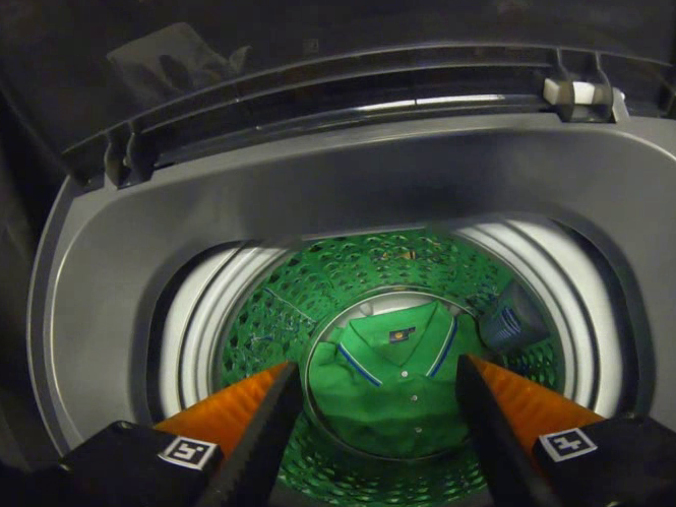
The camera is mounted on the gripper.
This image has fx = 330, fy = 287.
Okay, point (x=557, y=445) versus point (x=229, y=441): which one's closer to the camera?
Point (x=557, y=445).
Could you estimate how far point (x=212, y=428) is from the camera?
3.6 in.
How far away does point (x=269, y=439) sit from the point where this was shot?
4.0 in.
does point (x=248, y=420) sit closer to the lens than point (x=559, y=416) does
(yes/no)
No.
